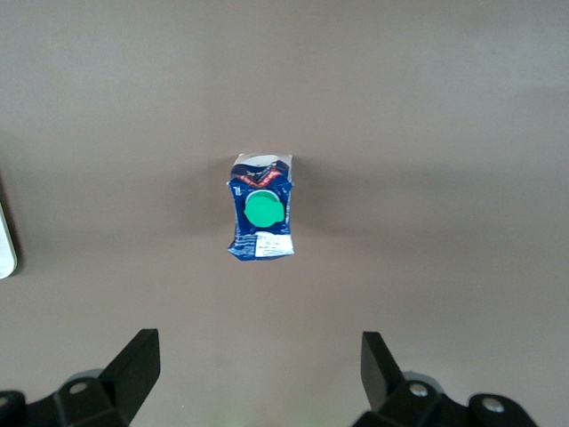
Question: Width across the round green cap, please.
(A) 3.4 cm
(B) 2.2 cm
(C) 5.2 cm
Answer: A

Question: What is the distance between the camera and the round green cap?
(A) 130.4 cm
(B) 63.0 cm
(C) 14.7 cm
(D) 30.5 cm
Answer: D

